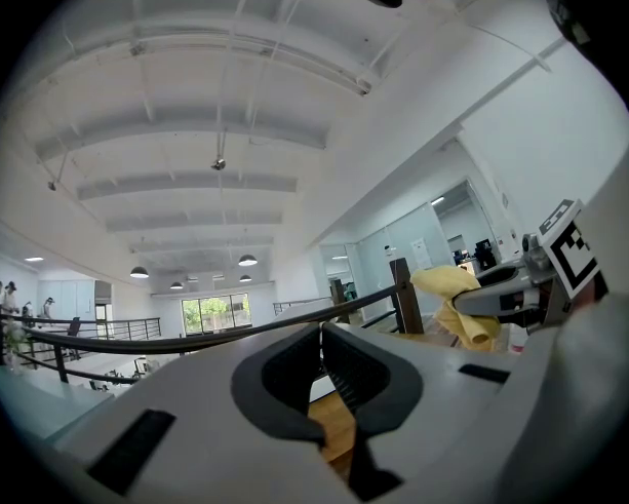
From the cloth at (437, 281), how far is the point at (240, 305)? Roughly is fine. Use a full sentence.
The vector from the cloth at (437, 281) to the point at (240, 305) has a length of 7.0 m.
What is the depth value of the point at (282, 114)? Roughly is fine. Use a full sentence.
Seen from the camera, the point at (282, 114) lies at a depth of 1.9 m.
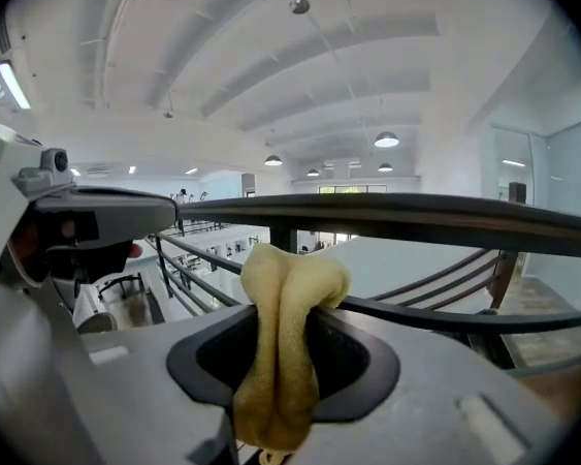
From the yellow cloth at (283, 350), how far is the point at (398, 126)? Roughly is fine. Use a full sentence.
The vector from the yellow cloth at (283, 350) to the point at (398, 126) has a length of 5.6 m.
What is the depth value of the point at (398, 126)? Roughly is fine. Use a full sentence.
Seen from the camera, the point at (398, 126) lies at a depth of 3.5 m.
